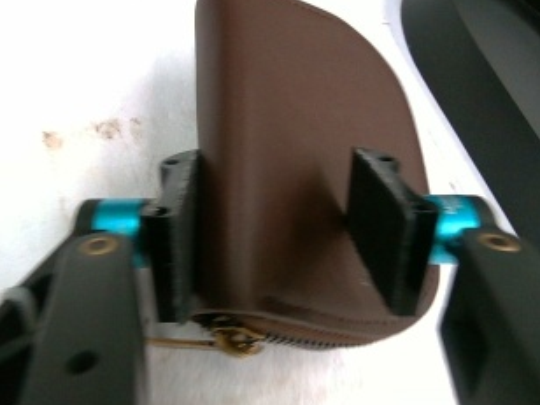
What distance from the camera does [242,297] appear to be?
77 millimetres

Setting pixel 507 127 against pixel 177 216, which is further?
pixel 507 127

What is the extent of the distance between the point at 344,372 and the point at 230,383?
0.038 m

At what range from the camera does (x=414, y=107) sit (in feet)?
0.614

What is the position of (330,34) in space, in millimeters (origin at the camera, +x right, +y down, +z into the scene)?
(20, -57, 130)

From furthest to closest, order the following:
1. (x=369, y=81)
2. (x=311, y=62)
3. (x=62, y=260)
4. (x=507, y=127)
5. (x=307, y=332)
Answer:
(x=507, y=127), (x=369, y=81), (x=311, y=62), (x=307, y=332), (x=62, y=260)

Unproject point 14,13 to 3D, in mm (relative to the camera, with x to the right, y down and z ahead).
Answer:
(-88, -65, 124)

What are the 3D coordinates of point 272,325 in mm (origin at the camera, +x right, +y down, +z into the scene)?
(0, 26, 82)

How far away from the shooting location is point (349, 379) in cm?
12.2

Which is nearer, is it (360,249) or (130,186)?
(360,249)

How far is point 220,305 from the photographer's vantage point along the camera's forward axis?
77mm

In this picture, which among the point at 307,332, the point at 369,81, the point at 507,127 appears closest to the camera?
the point at 307,332

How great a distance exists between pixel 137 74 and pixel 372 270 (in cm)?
10.4

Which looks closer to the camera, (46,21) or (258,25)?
(258,25)

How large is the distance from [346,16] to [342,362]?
16.3cm

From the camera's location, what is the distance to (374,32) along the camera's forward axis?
0.652 feet

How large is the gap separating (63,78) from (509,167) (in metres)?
0.184

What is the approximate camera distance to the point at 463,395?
67 millimetres

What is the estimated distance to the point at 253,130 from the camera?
9.3 centimetres

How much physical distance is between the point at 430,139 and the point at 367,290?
0.112 meters

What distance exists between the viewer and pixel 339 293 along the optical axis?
0.091m

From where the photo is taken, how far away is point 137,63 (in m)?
0.136
